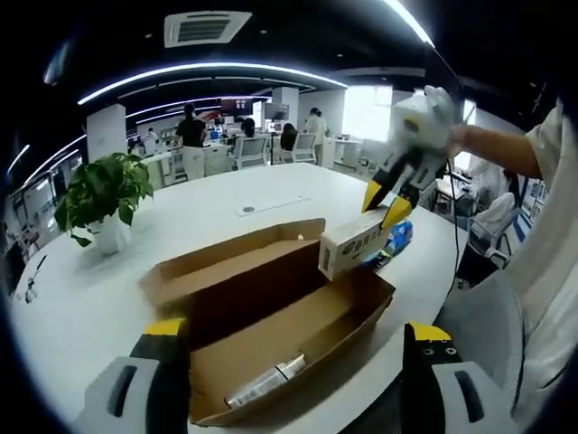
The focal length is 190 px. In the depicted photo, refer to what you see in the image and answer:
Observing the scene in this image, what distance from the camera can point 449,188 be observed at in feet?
2.566

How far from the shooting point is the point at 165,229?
50.1 cm

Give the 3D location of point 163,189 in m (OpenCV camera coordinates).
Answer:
(-0.738, -0.253, 0.828)

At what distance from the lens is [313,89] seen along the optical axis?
4.743 m

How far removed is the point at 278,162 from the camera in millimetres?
3300

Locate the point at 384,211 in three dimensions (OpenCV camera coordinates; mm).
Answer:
(118, -34, 240)

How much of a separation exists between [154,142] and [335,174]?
5130 mm

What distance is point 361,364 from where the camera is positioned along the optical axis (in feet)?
0.720

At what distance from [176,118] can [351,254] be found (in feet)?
23.318

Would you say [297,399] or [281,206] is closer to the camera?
[297,399]

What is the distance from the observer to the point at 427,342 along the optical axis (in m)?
0.065

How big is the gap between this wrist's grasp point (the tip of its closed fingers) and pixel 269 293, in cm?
18.3

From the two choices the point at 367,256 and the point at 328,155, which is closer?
the point at 367,256

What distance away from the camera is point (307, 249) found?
0.316m

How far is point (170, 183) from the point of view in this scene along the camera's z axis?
8.645 ft

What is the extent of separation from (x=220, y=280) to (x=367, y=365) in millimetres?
243

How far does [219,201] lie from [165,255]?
338 millimetres

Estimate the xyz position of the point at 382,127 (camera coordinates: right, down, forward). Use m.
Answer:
(2.096, -2.697, 3.832)

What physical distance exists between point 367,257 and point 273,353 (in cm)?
19.1

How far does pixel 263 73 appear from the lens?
11.528 ft

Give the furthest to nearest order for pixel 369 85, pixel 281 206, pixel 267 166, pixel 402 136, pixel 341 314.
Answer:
1. pixel 369 85
2. pixel 267 166
3. pixel 281 206
4. pixel 341 314
5. pixel 402 136

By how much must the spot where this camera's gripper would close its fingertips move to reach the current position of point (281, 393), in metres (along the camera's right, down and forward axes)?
(-0.016, 0.121, 0.029)

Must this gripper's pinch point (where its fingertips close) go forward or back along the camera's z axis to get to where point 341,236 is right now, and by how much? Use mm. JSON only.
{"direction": "forward", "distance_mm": 78}

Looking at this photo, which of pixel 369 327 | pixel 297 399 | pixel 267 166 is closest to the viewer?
pixel 297 399

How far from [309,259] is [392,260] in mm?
236

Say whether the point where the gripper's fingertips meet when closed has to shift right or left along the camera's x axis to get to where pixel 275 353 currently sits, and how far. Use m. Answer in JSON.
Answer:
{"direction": "left", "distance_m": 0.030}

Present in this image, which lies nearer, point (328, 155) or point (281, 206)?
point (281, 206)
